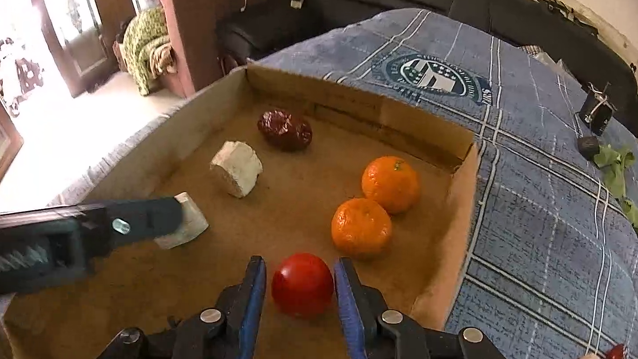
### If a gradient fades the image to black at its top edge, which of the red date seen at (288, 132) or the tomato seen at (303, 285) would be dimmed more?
The red date.

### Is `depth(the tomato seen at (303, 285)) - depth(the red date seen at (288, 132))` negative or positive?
Negative.

